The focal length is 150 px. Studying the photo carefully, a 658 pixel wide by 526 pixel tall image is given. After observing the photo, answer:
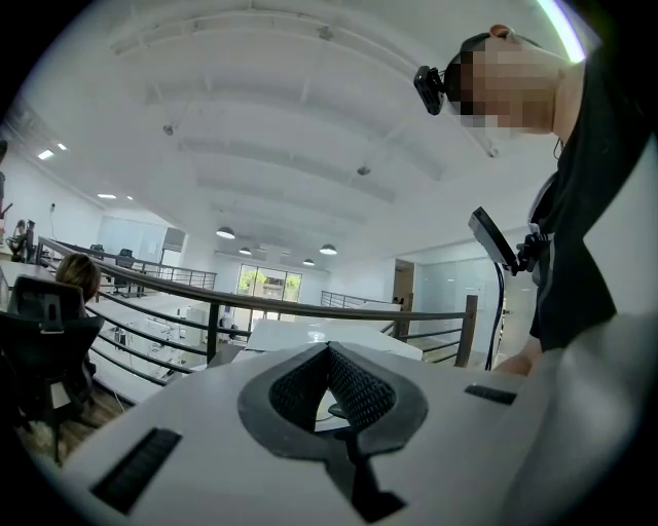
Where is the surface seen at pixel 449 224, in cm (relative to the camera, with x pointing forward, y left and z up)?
(257.6, -238.7, 78.7)

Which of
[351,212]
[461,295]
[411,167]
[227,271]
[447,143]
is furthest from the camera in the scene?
[227,271]

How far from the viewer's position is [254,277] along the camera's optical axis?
6732mm

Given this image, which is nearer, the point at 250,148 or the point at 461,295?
the point at 250,148

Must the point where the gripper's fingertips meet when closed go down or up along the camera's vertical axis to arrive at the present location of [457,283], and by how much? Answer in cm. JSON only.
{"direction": "down", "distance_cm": 49.9}

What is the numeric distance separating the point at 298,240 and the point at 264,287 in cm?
264.6

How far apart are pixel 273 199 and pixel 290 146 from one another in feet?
6.40

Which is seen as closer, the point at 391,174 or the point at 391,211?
the point at 391,174

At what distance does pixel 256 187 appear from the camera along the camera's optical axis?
414.5 cm

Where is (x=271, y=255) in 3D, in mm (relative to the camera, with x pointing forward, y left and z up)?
(6903, 2601, 412)

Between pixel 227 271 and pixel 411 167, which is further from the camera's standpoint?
pixel 227 271

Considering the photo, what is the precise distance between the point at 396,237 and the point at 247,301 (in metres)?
3.90

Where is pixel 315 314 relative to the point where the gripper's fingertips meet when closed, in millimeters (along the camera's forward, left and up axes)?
(1118, 118, -359)

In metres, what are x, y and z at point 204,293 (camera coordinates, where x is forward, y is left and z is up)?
(0.944, 0.901, -0.211)

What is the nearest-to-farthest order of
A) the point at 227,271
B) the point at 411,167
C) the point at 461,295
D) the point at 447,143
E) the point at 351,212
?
the point at 447,143 < the point at 411,167 < the point at 461,295 < the point at 351,212 < the point at 227,271

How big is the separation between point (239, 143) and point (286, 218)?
3.15m

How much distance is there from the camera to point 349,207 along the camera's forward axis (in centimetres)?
474.6

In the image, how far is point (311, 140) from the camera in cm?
256.9

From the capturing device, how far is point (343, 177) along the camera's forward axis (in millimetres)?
3534

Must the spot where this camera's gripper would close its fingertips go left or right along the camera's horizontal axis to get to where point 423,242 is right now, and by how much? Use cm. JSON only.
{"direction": "right", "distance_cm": 211.2}

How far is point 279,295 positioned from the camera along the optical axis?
684.8 cm

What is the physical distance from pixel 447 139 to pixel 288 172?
11.324 ft

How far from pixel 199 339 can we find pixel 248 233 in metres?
4.98

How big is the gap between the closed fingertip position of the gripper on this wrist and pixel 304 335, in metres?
0.42

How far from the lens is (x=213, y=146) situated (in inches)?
101.00

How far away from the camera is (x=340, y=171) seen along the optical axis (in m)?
3.35

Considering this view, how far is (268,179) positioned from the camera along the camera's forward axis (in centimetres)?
380.8
